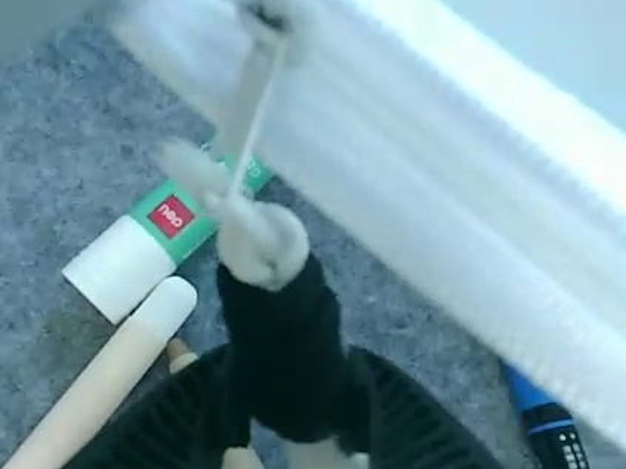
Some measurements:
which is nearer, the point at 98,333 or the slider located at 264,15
The slider located at 264,15.

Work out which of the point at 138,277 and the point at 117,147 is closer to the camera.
The point at 138,277 is nearer.

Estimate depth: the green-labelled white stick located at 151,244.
It's 16.3 centimeters away.

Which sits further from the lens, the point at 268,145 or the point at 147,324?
It's the point at 147,324.

